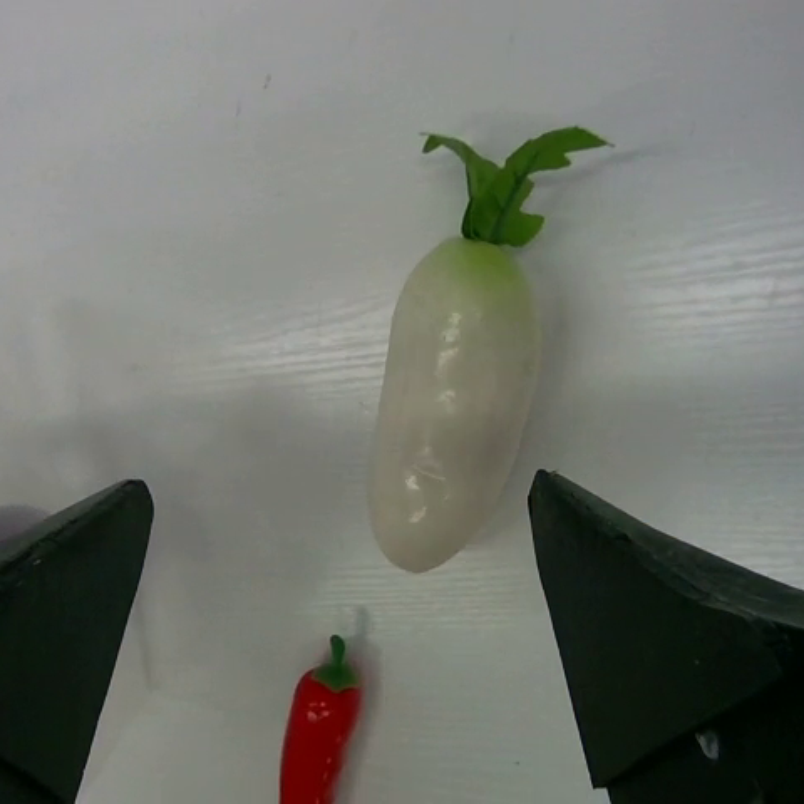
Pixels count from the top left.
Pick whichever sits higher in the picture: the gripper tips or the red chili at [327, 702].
The gripper tips are higher in the picture.
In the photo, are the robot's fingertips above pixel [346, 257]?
No.
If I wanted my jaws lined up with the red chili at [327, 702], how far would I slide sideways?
Something like 1.0 centimeters left.
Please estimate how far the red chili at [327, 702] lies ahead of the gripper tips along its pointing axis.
About 0.7 centimeters.
